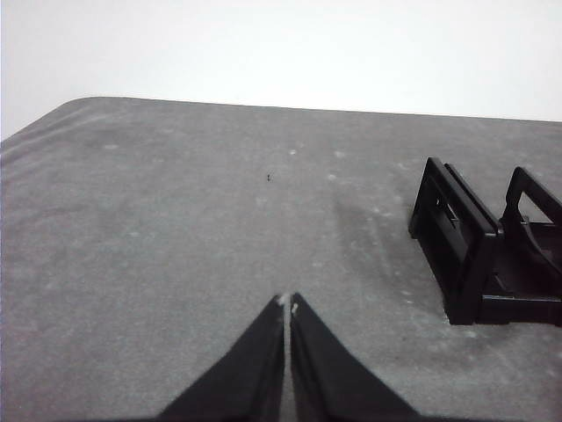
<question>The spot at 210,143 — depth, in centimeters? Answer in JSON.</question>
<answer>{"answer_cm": 55.6}</answer>
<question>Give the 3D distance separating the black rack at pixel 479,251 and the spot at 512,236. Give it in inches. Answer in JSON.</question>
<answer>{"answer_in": 5.5}</answer>
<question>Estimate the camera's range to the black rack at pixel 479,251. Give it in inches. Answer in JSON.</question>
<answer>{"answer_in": 10.2}</answer>
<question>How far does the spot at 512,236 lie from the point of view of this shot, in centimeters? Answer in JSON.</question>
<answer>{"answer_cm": 37.0}</answer>
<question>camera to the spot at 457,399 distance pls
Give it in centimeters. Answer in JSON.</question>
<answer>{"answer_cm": 23.8}</answer>
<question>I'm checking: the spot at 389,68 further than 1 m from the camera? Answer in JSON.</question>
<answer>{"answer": false}</answer>
